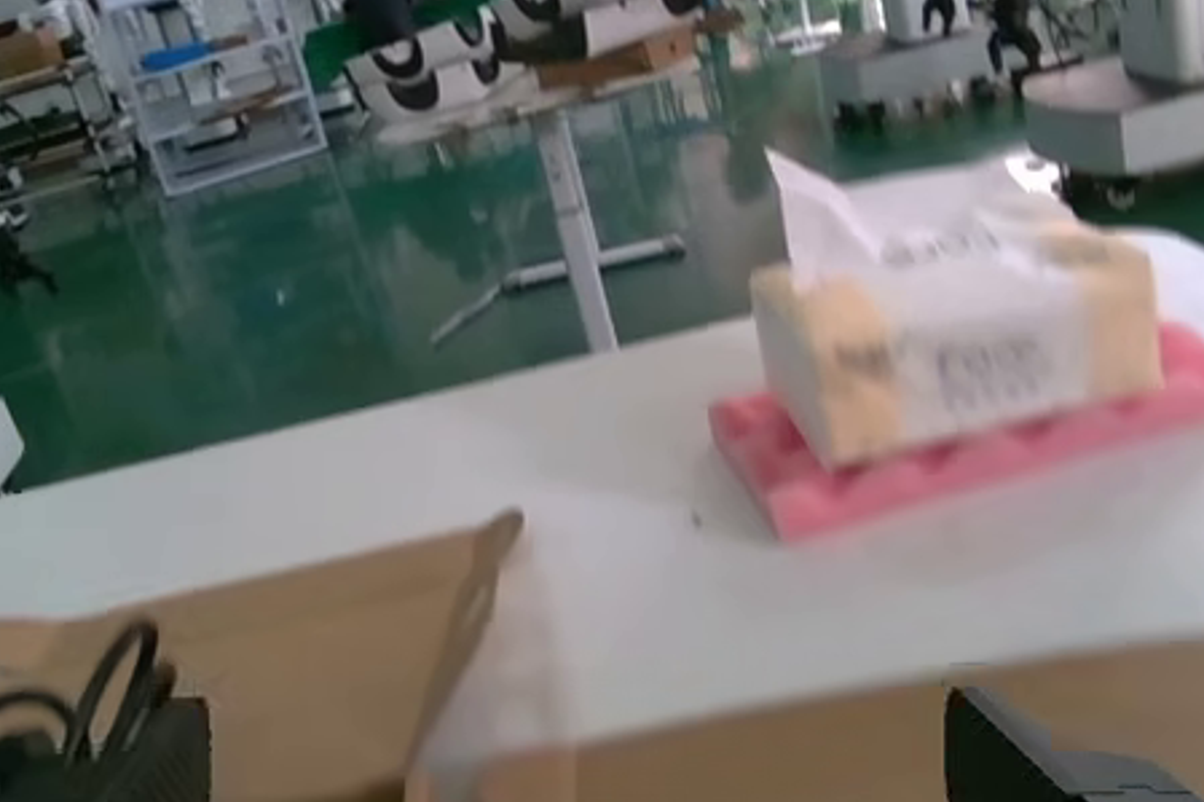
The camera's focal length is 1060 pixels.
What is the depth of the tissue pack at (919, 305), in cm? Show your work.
Actual size ≈ 17.6 cm
Endpoints: (756, 318), (1155, 288)
Size in pixels = √((1155 - 756)² + (318 - 288)²) = 400 px
Depth = focal length × actual size / size in pixels = 1060 × 17.6 / 400 = 46.6 cm
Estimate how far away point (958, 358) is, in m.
0.458
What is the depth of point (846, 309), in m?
0.466
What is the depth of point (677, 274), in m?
2.840
